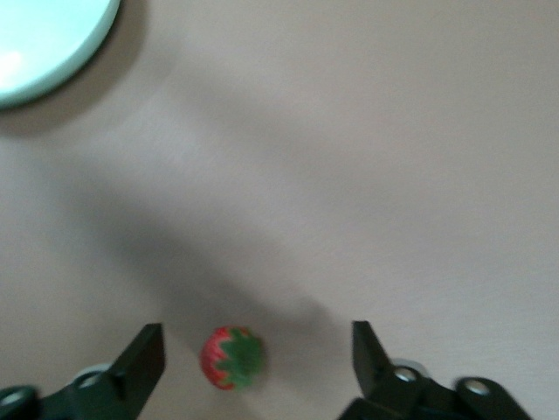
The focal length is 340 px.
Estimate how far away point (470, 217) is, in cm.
19.3
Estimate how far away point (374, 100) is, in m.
0.220
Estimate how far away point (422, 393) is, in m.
0.099
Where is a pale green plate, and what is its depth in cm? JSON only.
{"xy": [49, 37], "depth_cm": 25.9}
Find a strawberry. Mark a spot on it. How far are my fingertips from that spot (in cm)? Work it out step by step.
Where the fingertips would meet: at (259, 334), depth ≈ 16.4 cm
Strawberry: at (231, 356), depth ≈ 17.5 cm
Ahead = object depth - fingertip depth = 17.5 - 16.4 = 1.1 cm
Right of the fingertips ≈ -1.5 cm
Down from the fingertips ≈ 1.5 cm
Distance = sqrt(ahead^2 + right^2 + down^2) = sqrt(1.1^2 + (-1.5)^2 + 1.5^2) = 2.4 cm
